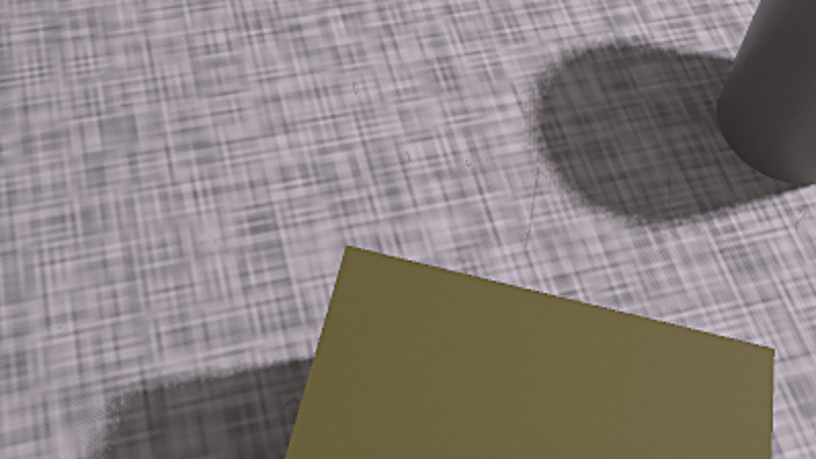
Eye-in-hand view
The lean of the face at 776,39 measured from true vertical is 8°.
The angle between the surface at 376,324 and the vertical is 90°.
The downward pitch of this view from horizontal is 62°.
